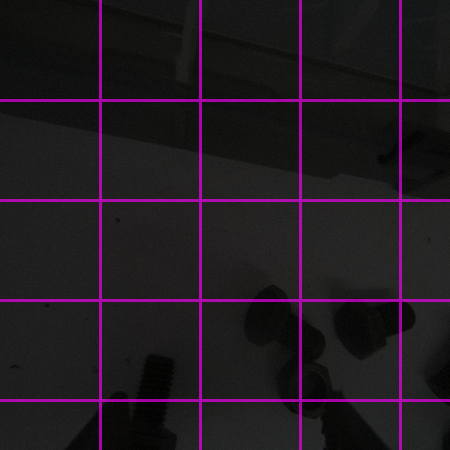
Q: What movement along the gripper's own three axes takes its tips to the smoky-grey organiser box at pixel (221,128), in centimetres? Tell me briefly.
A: 0.1 cm left, 7.0 cm up and 6.1 cm forward in the hand's frame.
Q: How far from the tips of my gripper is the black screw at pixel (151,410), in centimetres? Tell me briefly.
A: roughly 3.8 cm
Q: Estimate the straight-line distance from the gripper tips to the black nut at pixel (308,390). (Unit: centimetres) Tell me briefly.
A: Around 6.0 cm to the black nut at pixel (308,390).
